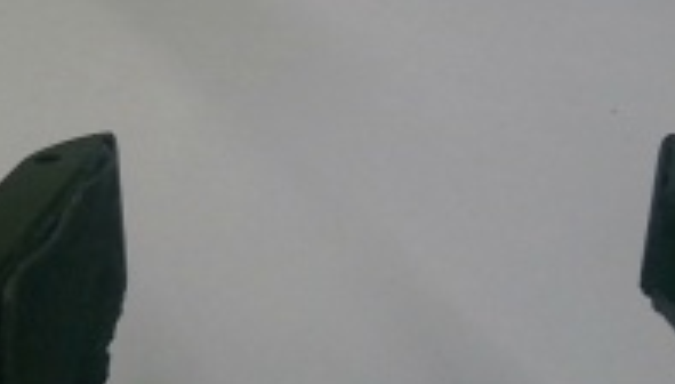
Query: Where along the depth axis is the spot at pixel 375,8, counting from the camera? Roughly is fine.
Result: About 28 cm.
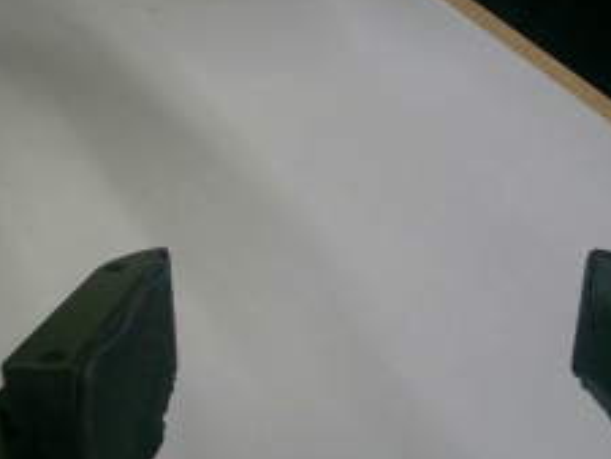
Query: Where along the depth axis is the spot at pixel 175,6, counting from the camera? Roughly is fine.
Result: About 34 cm.
